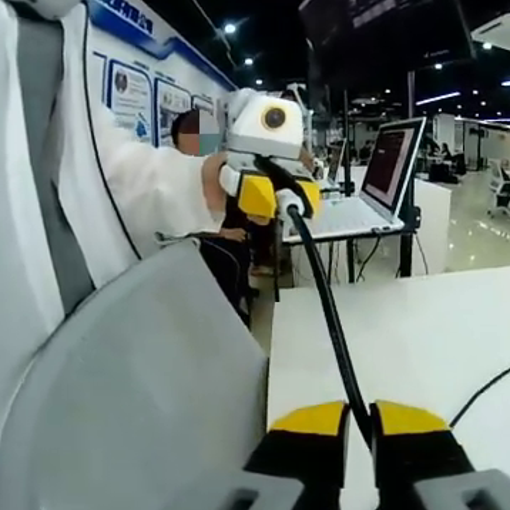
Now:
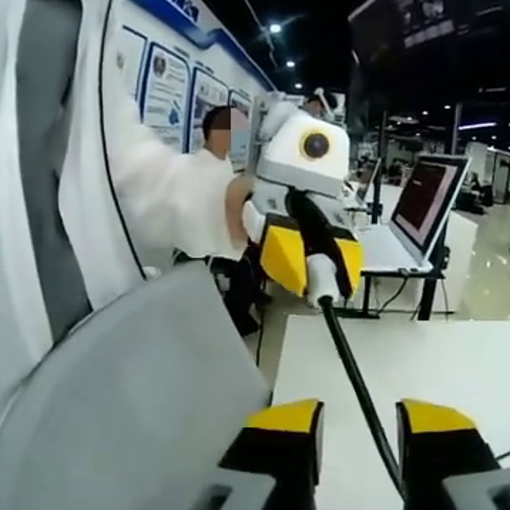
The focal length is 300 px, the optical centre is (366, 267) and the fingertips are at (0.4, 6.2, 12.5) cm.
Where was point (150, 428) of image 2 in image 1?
[157, 402]
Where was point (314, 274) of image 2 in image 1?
[281, 198]
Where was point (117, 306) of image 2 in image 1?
[118, 283]
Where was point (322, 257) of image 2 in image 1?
[287, 190]
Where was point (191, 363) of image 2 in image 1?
[190, 333]
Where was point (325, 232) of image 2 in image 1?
[288, 179]
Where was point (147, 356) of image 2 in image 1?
[149, 327]
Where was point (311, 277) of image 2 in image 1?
[279, 200]
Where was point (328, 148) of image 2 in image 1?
[285, 119]
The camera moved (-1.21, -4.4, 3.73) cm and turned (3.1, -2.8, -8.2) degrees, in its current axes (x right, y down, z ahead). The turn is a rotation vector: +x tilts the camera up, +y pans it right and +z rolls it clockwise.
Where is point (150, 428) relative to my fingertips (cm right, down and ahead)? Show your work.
Same point in image 1: (157, 402)
Lens distortion: too large to triangulate
Depth ≈ 20.3 cm
Right of the camera ≈ -21.0 cm
Down from the camera ≈ 15.6 cm
From the fingertips = (right, down, depth) − fingertips = (-21.0, 15.6, 20.3) − (0.4, 6.2, 12.5) = (-21.4, 9.4, 7.8) cm
Is that point where the fingertips would close? no
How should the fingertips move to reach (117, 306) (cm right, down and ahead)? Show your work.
Same point in image 1: (118, 283)
Lens distortion: too large to triangulate
Depth ≈ 21.0 cm
Right of the camera ≈ -23.6 cm
Down from the camera ≈ 3.7 cm
From the fingertips = (right, down, depth) − fingertips = (-23.6, 3.7, 21.0) − (0.4, 6.2, 12.5) = (-24.0, -2.5, 8.5) cm
Is that point where the fingertips would close? no
